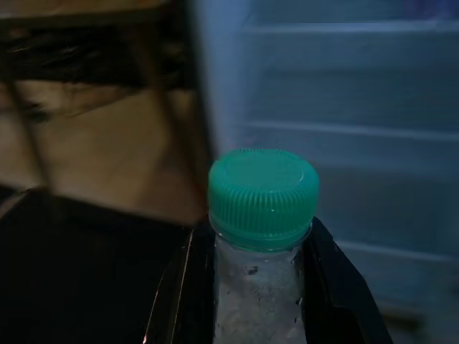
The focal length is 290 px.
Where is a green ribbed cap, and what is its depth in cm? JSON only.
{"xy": [263, 190], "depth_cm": 6.9}
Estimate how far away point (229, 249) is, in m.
0.08
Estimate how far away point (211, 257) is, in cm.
7.9
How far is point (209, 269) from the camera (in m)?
0.08
